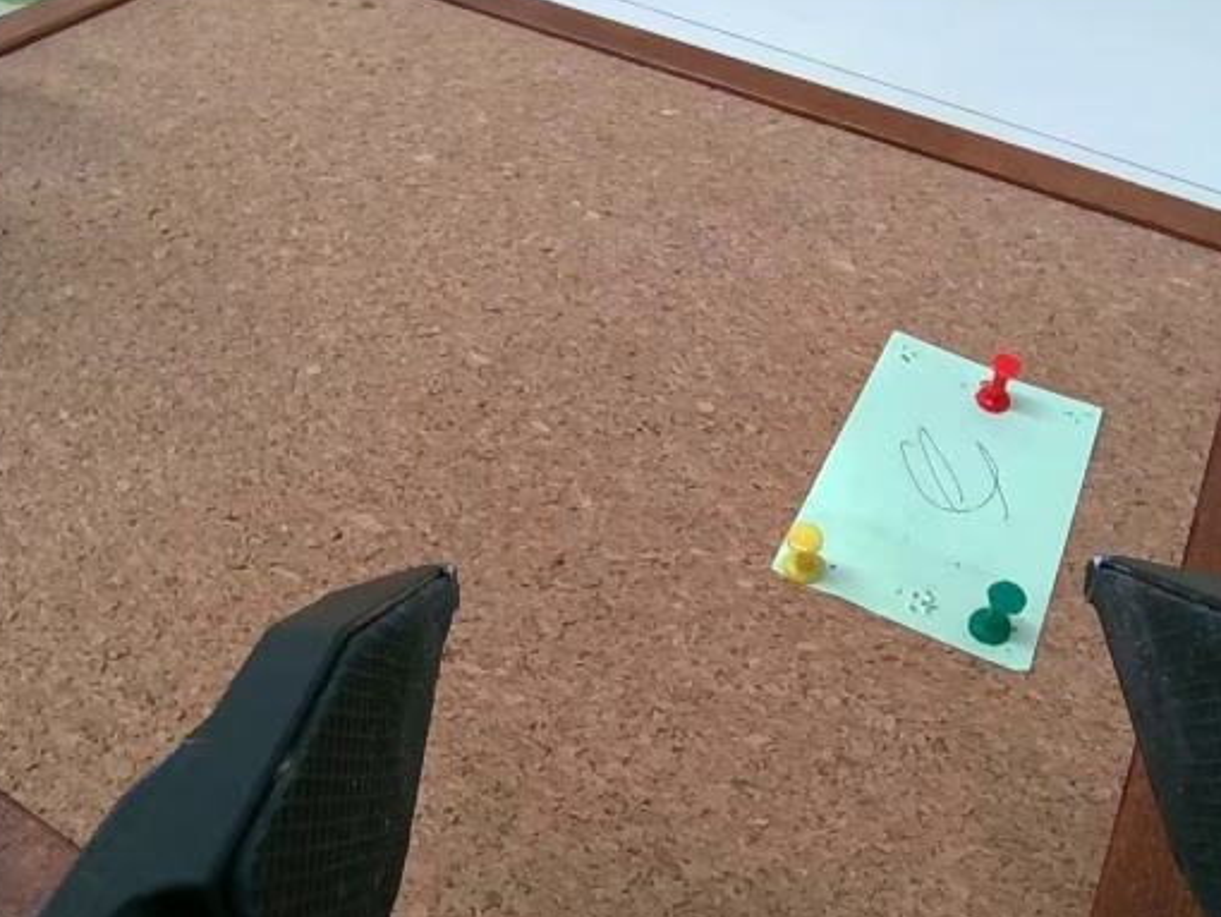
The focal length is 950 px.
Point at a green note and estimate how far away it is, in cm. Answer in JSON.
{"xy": [939, 501], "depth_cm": 19.4}
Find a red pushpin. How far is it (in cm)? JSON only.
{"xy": [992, 393], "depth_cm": 21.2}
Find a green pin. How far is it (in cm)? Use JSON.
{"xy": [992, 621], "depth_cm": 17.1}
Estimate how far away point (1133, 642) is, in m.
0.096
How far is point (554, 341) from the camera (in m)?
0.219
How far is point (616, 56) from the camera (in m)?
0.307
